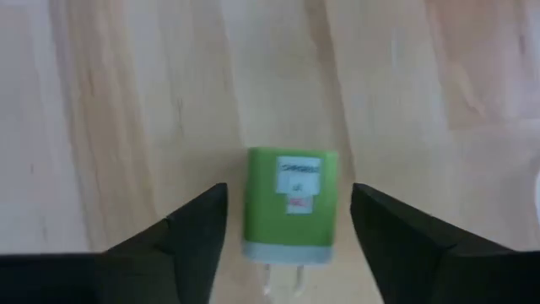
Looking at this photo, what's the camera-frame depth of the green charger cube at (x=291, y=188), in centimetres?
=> roughly 8.4cm
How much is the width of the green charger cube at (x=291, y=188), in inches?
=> roughly 1.1in
